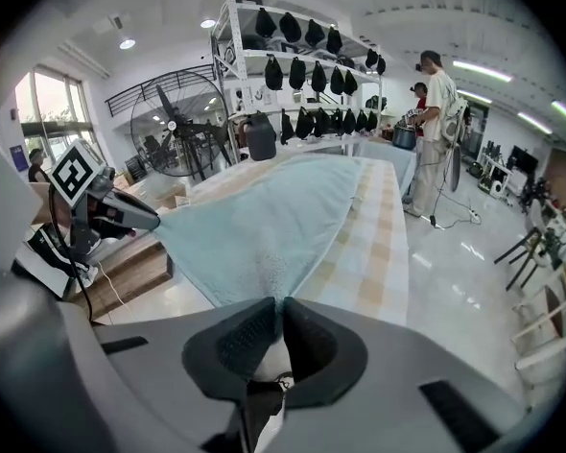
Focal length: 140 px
> depth of pixel (327, 136)
1340 millimetres
> Tell me the distance from the camera to the big floor fan located at (177, 118).
746 millimetres
> Answer this for the image: pixel (300, 107) closer to the camera than pixel (385, 318)? Answer yes or no.
No
> Give me the depth of pixel (313, 295).
166 millimetres
> Work out how far pixel (302, 258) is from the camera's viewpoint.
192 millimetres
> Less than 3000 millimetres from the camera: is that where pixel (374, 134) is? Answer yes or no.
Yes
> Need depth of pixel (347, 236) from the camera.
234 millimetres
> Any idea how far the big floor fan located at (177, 118) is from pixel (302, 258)?
1253 millimetres
